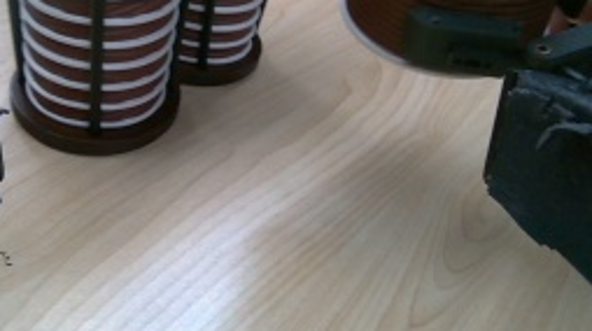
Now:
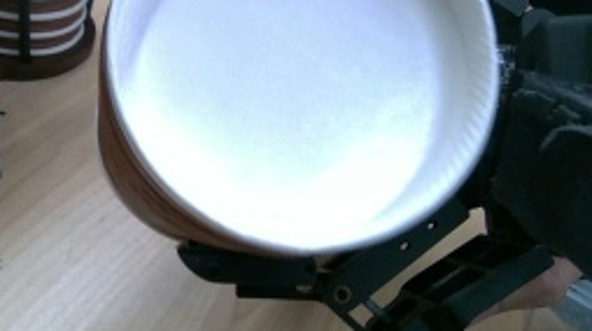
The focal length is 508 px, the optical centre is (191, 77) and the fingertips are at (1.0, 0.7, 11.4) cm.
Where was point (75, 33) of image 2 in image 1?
[244, 47]
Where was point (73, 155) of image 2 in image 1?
[247, 154]
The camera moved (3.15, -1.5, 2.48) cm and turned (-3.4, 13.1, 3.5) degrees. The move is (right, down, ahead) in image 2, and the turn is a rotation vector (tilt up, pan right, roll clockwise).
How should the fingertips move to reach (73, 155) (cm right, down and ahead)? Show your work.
Match in image 1: (247, 154)
Lens distortion: small
Corrected for the turn = (247, 154) rotated by (3.4, -13.1, -3.5) degrees = (134, 123)
Disparity in x = 134 - 73 = 61 px
Pixels from centre = 134 - 191 = -57 px
Depth = (focal length * move right - pixels from centre * move ahead) / disparity = (508 * 3.15 - (-57) * 2.48) / 61 = (1600.2 - (-141.36)) / 61 = 1741.56 / 61 = 28.6 cm
Right of the camera = (x - centre x) * depth / focal length = (73 - 191) * 28.6 / 508 = -6.6 cm
Down from the camera = (y - centre y) * depth / focal length = (155 - 77) * 28.6 / 508 = 4.4 cm
Offset = (right, down, depth) - fingertips = (-6.6, 4.4, 28.6) - (1.0, 0.7, 11.4) = (-7.6, 3.7, 17.2) cm
Is that point where the fingertips would close? no
